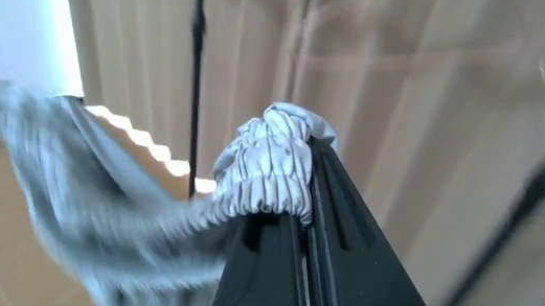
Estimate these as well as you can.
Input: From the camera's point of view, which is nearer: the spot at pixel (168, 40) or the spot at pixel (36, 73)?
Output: spot at pixel (168, 40)
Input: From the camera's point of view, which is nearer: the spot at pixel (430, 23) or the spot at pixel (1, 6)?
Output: spot at pixel (430, 23)
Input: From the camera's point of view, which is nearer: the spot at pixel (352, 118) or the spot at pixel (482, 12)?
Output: spot at pixel (482, 12)
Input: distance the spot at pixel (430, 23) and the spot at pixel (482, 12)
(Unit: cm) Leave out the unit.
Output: 8.9
